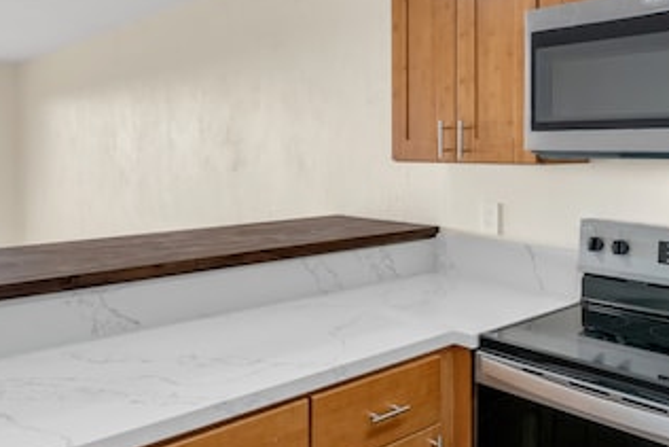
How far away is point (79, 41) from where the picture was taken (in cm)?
506

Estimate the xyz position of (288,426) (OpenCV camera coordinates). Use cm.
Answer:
(-9, 41, 140)

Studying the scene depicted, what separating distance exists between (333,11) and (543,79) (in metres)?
1.41

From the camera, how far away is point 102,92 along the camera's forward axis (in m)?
4.83

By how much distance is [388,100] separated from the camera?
2732 millimetres

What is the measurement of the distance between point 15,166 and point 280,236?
16.0 ft

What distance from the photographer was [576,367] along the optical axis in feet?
4.99

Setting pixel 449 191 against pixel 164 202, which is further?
pixel 164 202

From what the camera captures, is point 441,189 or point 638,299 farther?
point 441,189

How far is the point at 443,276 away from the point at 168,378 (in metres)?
1.32

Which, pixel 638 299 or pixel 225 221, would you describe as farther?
pixel 225 221

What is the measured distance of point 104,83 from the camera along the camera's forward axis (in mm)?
4799

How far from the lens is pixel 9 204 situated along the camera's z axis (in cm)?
625

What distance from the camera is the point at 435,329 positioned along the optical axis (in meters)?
1.77

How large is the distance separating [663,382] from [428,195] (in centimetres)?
132

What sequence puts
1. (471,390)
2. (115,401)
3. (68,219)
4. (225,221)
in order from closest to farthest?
(115,401) → (471,390) → (225,221) → (68,219)

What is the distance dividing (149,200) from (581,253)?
304cm

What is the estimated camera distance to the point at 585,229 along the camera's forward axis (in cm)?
208

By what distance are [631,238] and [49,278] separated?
5.18 ft

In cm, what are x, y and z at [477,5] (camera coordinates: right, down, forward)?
(42, -65, 199)

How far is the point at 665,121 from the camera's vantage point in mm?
1560

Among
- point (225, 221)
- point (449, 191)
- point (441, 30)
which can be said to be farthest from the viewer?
point (225, 221)

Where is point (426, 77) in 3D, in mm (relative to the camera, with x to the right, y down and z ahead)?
(292, -468, 2144)
